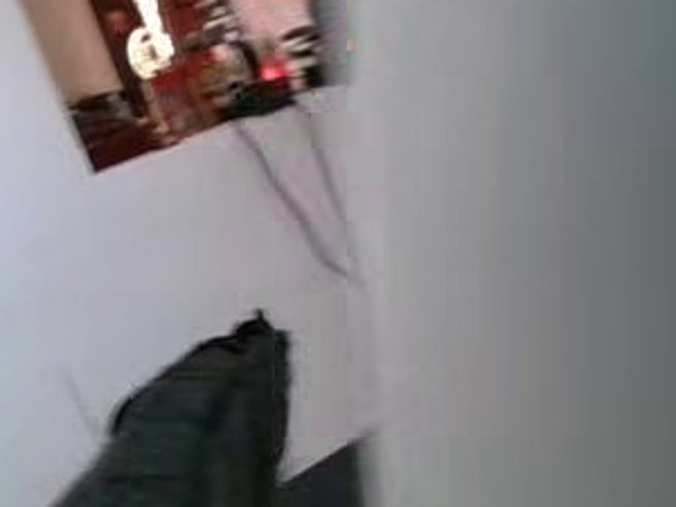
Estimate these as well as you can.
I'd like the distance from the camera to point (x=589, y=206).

55 mm

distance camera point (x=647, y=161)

51 mm

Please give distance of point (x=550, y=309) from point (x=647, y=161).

16 mm

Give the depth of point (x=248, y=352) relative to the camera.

97 mm

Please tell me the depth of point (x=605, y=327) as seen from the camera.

58 mm

